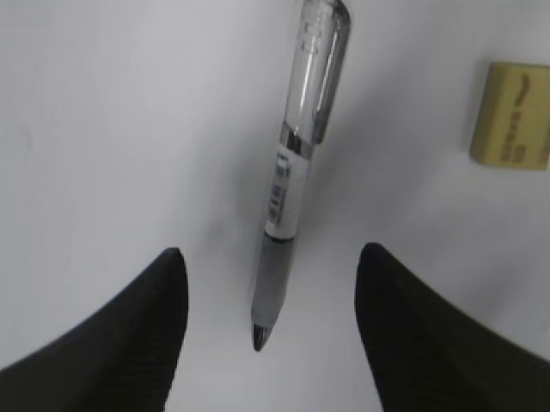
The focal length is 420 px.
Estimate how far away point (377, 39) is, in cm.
13.0
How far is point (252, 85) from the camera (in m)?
0.136
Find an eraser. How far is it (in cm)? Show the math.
Location: (510, 113)
Edge pixels: (508, 168), (517, 62)
Size in the image = √((517 - 508)² + (168 - 62)²) = 106 px
Real size ≈ 3.2 cm
Depth = focal length × real size / size in the image = 420 × 3.2 / 106 = 12.7 cm
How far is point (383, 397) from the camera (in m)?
0.100
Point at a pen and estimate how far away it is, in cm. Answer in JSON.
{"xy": [292, 180], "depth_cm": 14.1}
